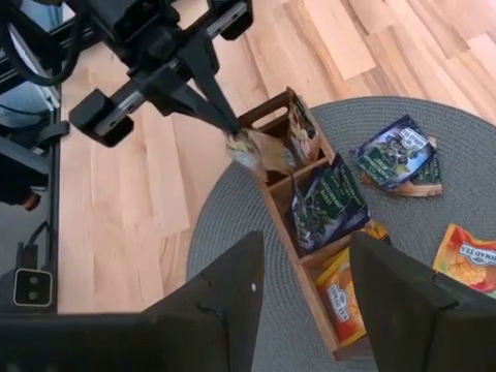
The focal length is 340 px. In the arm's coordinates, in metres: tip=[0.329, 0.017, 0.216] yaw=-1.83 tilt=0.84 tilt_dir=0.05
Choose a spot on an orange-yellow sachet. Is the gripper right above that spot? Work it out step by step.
Orange-yellow sachet: at (343, 295)
Spot straight below the gripper: (368, 306)
Offset right in the picture ≈ -0.016 m
Offset up in the picture ≈ 0.005 m
Picture right, in the arm's axes = (cos(yaw), sin(yaw)) = (cos(-1.83), sin(-1.83)) = (-0.256, -0.967)
Picture up, in the arm's axes = (-sin(yaw), cos(yaw)) = (0.967, -0.256)
Move = offset right × picture right + offset up × picture up = -0.016 × (-0.256, -0.967) + 0.005 × (0.967, -0.256) = (0.009, 0.014) m
Target = tip + move = (0.329, 0.017) + (0.009, 0.014) = (0.338, 0.031) m
Distance to move = √(0.009² + 0.014²) = 0.017 m
Lined up (within 0.02 m)? 0.017 < 0.02, so yes
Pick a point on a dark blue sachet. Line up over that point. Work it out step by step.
Dark blue sachet: at (395, 151)
Spot straight below the gripper: (368, 306)
Offset right in the picture ≈ 0.042 m
Offset up in the picture ≈ 0.145 m
Picture right, in the arm's axes = (cos(yaw), sin(yaw)) = (cos(-1.83), sin(-1.83)) = (-0.256, -0.967)
Picture up, in the arm's axes = (-sin(yaw), cos(yaw)) = (0.967, -0.256)
Move = offset right × picture right + offset up × picture up = 0.042 × (-0.256, -0.967) + 0.145 × (0.967, -0.256) = (0.129, -0.078) m
Target = tip + move = (0.329, 0.017) + (0.129, -0.078) = (0.458, -0.061) m
Distance to move = √(0.129² + (-0.078)²) = 0.151 m
Lined up before moving (within 0.02 m)? 0.151 ≥ 0.02, so no
